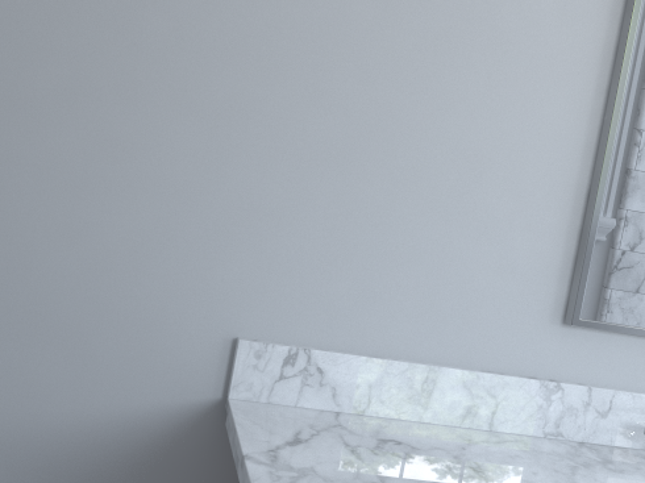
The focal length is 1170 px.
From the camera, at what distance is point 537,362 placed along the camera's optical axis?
2.25 metres

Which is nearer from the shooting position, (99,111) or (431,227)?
(99,111)

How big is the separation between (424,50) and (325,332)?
55 centimetres

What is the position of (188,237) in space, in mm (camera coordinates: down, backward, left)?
(-8, -2100, 238)

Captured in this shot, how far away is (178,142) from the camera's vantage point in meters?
2.07

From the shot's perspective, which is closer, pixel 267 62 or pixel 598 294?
pixel 267 62

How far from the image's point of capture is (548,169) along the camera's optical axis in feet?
7.17

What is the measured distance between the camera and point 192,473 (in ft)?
7.14

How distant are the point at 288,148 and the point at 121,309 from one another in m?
0.41

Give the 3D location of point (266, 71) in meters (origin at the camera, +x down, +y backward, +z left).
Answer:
(-0.30, -2.07, 0.10)

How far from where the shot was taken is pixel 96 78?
6.65 ft

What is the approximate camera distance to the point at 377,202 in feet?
7.04

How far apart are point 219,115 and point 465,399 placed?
0.70 metres

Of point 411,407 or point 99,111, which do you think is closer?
point 99,111

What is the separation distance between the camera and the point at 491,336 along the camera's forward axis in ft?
7.30

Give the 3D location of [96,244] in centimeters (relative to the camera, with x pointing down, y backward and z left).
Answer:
(0, -208, 40)

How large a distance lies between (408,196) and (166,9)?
0.55 metres

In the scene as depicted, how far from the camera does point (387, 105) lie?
212 centimetres

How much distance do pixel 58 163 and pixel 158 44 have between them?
0.27 m

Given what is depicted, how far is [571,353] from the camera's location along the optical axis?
2.26 meters

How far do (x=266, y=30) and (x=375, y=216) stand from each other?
39 centimetres
